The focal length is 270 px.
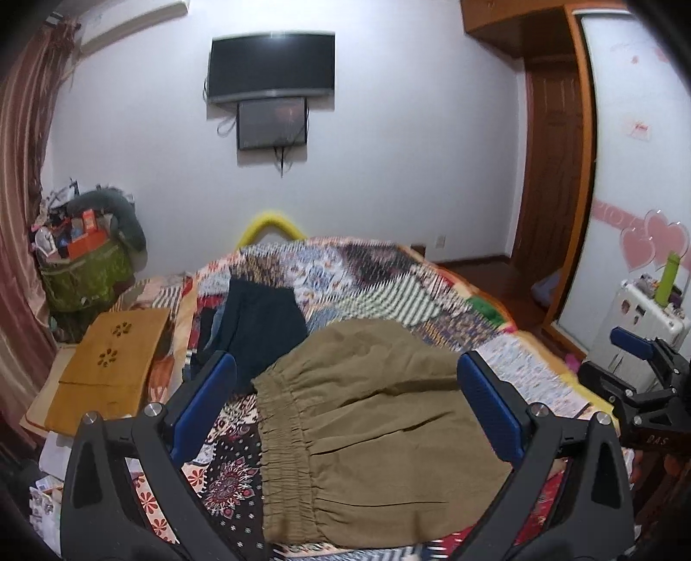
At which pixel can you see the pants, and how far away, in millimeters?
[380,414], 304 millimeters

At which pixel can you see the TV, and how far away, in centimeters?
(272, 65), 107.5 centimeters

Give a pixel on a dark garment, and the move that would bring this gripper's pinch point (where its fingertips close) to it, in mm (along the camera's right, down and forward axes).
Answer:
(259,328), offset (-196, 79, 438)

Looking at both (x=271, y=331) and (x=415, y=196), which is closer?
(x=271, y=331)

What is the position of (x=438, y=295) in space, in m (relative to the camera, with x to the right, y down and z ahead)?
(0.252, 0.047, 0.704)

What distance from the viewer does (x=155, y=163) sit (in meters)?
1.165

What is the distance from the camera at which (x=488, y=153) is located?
1.770 metres

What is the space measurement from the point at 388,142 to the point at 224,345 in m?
1.547

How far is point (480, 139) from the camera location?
169.6cm

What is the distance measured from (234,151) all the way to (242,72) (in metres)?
0.481

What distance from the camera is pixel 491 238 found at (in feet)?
7.079

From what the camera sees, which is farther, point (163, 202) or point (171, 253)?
point (171, 253)

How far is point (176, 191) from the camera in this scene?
1289 millimetres

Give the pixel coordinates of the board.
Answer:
[112, 367]

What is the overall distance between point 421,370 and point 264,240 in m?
1.399

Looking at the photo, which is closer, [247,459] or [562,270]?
[247,459]

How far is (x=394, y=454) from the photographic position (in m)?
0.231

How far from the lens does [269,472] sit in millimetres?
207

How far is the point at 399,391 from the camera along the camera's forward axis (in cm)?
36.5

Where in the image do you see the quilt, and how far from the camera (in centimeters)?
[389, 276], 80.8 centimeters

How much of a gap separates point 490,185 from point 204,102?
7.172 feet

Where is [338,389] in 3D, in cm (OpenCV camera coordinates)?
(-1.2, 15.4, 34.6)
